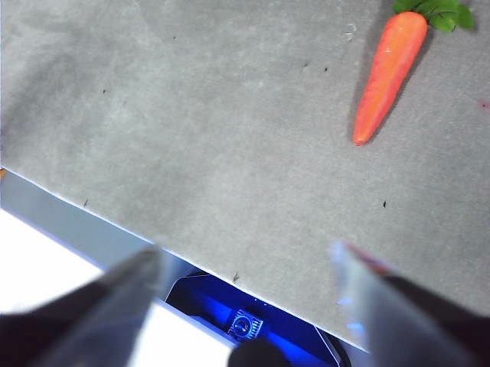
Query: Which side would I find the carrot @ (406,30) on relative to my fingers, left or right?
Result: right
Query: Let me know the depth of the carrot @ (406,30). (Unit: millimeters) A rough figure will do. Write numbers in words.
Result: three hundred forty-two millimetres
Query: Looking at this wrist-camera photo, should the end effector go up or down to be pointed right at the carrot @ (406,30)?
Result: up
